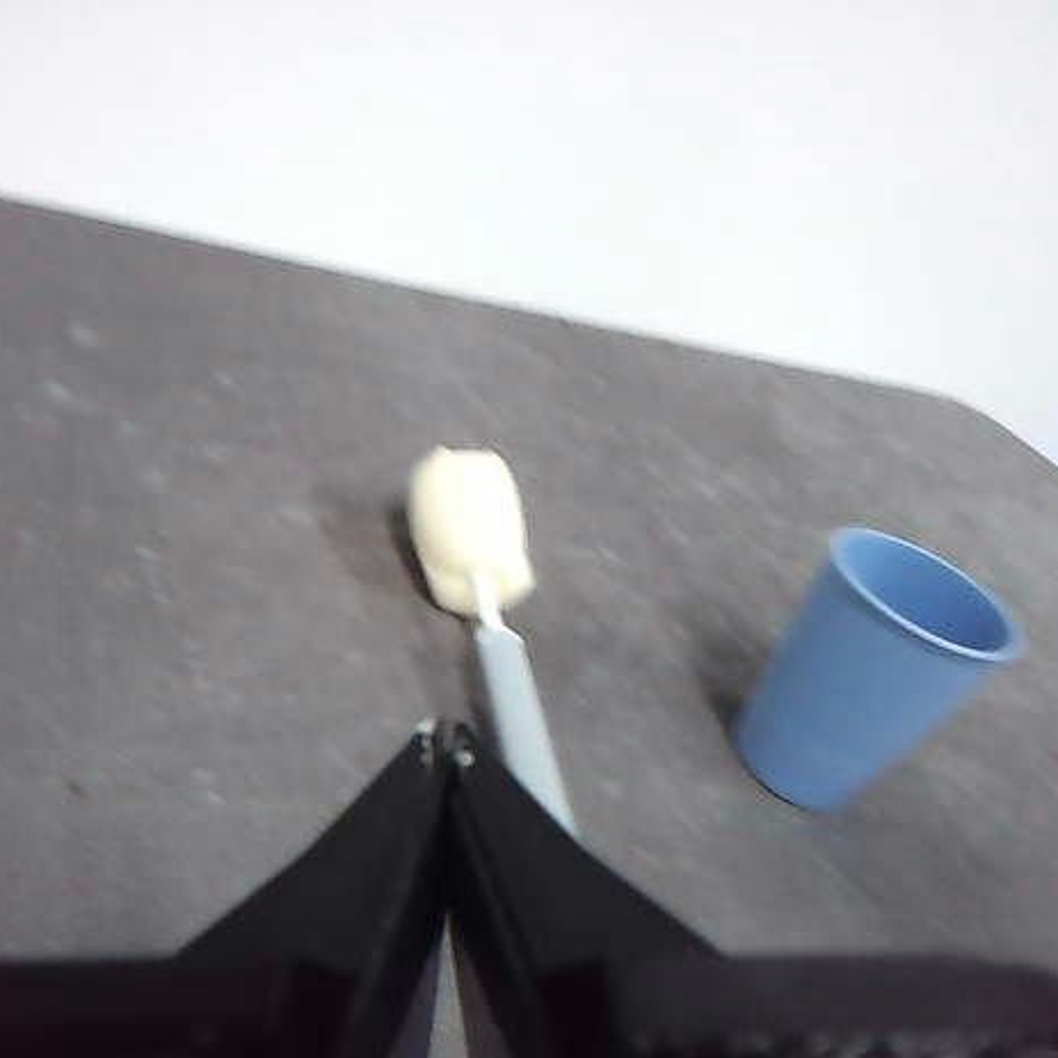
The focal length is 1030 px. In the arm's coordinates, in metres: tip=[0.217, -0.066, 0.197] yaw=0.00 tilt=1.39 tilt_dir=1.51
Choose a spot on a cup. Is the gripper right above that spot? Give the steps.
Cup: pixel (874, 663)
Where the gripper would land: below the picture
Gap right in the picture ≈ 0.216 m
Gap up in the picture ≈ 0.241 m
Picture right, in the arm's axes = (cos(yaw), sin(yaw)) = (cos(0.00), sin(0.00)) = (1.000, 0.000)
Picture up, in the arm's axes = (-sin(yaw), cos(yaw)) = (0.000, 1.000)
Move = gap right × picture right + gap up × picture up = 0.216 × (1.000, 0.000) + 0.241 × (0.000, 1.000) = (0.216, 0.241) m
Target = tip + move = (0.217, -0.066) + (0.216, 0.241) = (0.433, 0.175) m
Distance to move = √(0.216² + 0.241²) = 0.324 m
Lined up (within 0.02 m)? 0.324 ≥ 0.02, so no
